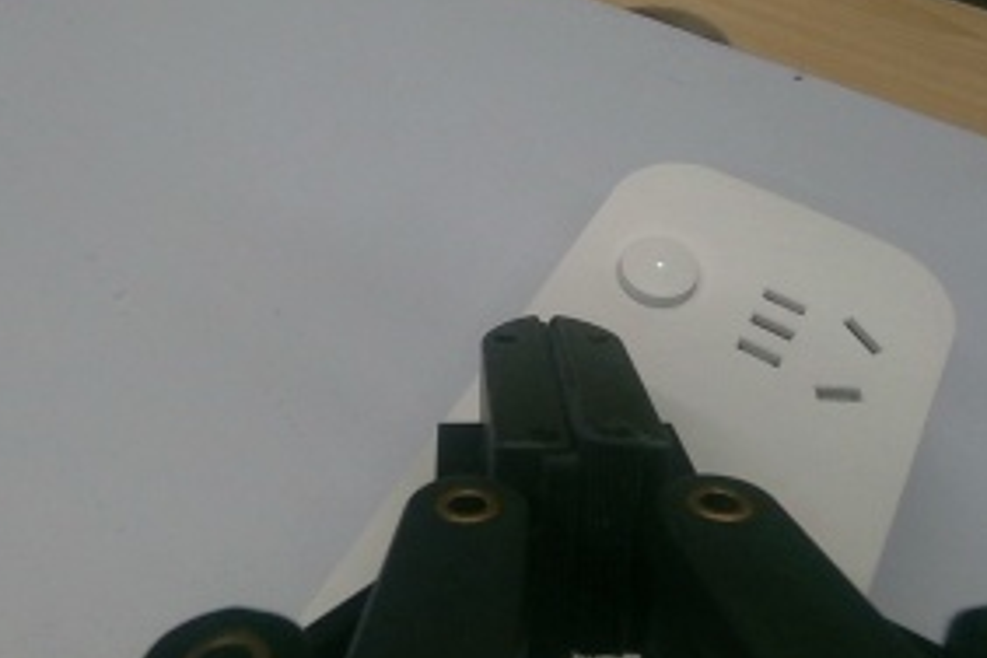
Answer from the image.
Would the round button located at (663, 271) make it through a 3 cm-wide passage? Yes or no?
yes
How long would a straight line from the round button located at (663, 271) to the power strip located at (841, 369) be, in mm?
35 mm
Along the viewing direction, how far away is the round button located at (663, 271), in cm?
13.9 cm
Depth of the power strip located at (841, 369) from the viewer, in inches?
5.1 in
